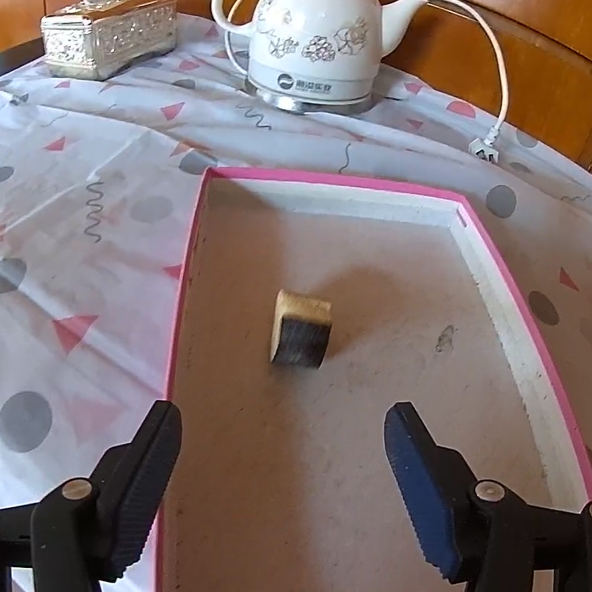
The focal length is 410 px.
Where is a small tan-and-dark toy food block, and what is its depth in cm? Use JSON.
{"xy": [300, 329], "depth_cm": 18.0}
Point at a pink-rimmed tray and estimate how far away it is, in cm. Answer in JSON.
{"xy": [339, 179], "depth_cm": 27.5}
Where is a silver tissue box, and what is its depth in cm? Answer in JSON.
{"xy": [111, 32], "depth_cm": 40.9}
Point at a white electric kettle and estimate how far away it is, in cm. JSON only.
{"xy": [319, 35], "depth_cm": 34.6}
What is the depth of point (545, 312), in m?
0.256
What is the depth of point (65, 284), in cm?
21.8
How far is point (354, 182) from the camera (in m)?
0.275
